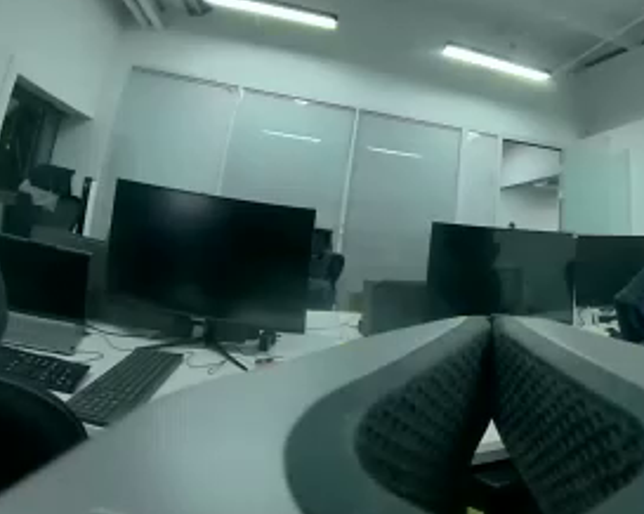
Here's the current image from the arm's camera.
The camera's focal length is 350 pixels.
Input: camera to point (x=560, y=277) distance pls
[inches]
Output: 47.2 in.
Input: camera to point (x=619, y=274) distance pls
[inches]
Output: 58.5 in.
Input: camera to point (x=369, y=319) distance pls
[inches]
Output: 51.5 in.
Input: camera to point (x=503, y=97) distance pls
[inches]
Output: 145.5 in.
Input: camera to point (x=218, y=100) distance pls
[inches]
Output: 144.9 in.
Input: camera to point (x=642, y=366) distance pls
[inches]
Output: 2.4 in.
